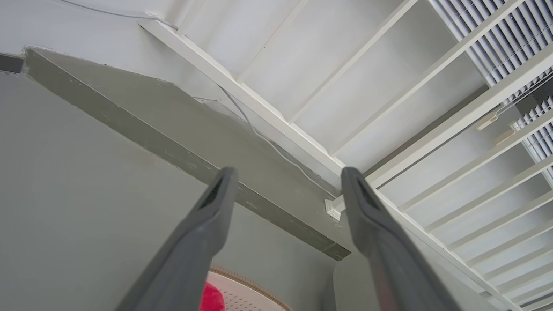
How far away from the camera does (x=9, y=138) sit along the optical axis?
0.492 m

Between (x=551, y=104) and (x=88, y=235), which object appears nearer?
(x=88, y=235)

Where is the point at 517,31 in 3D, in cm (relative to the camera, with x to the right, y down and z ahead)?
(63.4, -32.6, 65.8)

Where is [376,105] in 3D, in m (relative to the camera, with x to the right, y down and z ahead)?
(0.387, -0.192, 1.010)

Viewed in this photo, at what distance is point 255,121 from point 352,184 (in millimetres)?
939

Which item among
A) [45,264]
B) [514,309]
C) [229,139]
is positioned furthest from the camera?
[514,309]

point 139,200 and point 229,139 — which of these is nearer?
point 139,200

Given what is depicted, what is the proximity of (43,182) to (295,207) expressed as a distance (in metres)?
0.645

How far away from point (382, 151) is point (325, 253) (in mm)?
504

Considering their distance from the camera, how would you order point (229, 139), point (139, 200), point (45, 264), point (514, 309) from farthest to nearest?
point (514, 309) → point (229, 139) → point (139, 200) → point (45, 264)

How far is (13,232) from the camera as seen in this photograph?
1.345 ft

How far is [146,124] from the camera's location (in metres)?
0.660

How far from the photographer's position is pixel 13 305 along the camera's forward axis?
1.170ft

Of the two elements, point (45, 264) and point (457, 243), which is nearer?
point (45, 264)

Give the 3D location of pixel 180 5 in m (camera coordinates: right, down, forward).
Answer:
(-0.235, -0.369, 0.641)

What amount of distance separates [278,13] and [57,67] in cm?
60.6

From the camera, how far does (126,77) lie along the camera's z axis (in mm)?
716

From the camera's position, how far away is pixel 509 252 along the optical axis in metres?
1.088

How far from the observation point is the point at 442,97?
0.965 meters

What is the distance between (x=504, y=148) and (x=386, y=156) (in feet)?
1.350

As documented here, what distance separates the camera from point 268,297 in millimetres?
511

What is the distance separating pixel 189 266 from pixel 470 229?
52.85 inches

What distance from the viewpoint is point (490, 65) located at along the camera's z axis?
2.335ft
